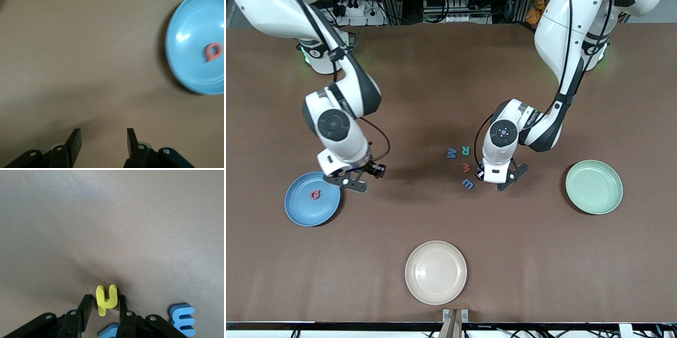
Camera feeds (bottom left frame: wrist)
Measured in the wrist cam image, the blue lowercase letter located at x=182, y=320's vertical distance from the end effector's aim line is 0.3 in down.
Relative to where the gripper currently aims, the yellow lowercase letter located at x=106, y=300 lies 0.1 in right and 0.5 in up.
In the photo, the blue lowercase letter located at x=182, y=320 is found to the right of the gripper.
